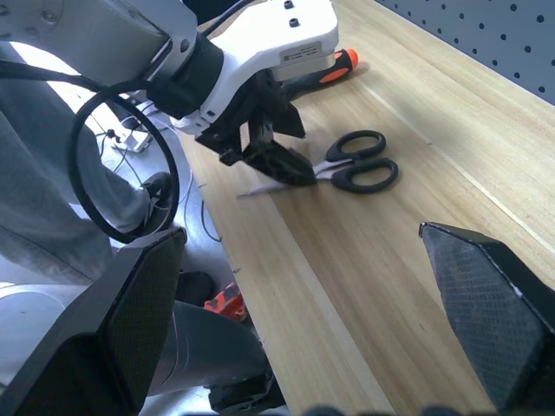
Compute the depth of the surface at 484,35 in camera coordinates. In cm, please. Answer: 30.9 cm.
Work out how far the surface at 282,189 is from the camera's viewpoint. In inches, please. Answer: 11.5 in.
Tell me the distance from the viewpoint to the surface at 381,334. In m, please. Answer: 0.212 m.
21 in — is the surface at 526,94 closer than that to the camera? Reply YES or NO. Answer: YES.
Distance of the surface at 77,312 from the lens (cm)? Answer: 6.4 cm.
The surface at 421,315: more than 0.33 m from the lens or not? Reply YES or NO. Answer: NO.
